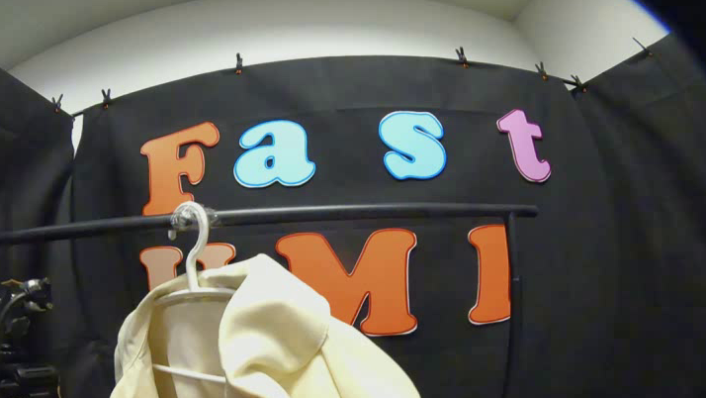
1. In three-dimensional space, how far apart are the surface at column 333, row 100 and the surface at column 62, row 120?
112.9 centimeters
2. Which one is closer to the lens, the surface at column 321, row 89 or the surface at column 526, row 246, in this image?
the surface at column 526, row 246
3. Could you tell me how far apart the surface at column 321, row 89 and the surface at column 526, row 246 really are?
87.8 centimeters
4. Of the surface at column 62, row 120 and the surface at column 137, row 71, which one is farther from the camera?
the surface at column 137, row 71
